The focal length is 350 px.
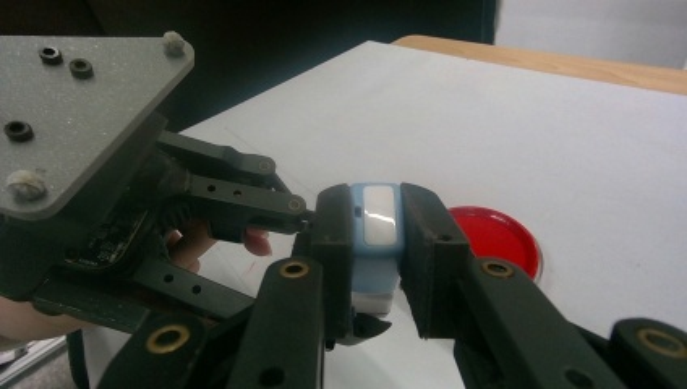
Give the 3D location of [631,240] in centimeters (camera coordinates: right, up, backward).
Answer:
(17.8, -2.9, -21.6)

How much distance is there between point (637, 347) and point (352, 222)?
5.5 centimetres

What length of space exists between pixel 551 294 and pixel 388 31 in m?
1.319

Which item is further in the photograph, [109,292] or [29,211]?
[109,292]

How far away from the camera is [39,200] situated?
0.071 m

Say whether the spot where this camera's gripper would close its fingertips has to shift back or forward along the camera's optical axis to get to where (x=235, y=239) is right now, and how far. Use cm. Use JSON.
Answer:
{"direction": "forward", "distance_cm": 5.2}

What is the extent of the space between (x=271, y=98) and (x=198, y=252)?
358 millimetres

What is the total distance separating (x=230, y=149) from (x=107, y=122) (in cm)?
6.4

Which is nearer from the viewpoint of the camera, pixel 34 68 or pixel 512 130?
pixel 34 68

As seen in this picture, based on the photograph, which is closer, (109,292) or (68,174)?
(68,174)

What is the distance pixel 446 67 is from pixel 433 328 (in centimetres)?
44.1

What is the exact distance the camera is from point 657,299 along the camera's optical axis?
0.615 feet

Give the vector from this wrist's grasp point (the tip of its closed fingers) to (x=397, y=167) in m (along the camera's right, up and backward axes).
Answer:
(0.041, 0.030, -0.207)

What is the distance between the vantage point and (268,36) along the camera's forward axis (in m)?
1.123

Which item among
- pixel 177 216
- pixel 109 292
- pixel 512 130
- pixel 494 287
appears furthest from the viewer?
pixel 512 130

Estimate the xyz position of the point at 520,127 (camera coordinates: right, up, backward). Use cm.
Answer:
(16.6, 6.2, -32.7)

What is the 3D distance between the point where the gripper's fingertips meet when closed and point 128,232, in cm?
8.1

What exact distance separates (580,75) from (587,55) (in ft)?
4.287

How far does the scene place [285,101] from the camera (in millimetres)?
476

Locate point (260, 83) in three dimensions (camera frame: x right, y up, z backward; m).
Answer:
(-0.278, 0.371, -1.181)

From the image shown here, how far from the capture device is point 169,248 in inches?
6.54

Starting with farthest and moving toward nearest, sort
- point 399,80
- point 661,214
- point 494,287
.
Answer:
point 399,80 > point 661,214 > point 494,287

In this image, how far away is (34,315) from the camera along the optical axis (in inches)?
4.50

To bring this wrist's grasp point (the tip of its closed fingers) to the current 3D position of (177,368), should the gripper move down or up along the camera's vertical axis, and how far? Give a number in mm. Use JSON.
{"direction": "down", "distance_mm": 19}

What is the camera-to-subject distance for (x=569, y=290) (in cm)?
20.0

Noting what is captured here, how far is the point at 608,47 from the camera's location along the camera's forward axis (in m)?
1.363

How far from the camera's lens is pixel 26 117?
0.078m
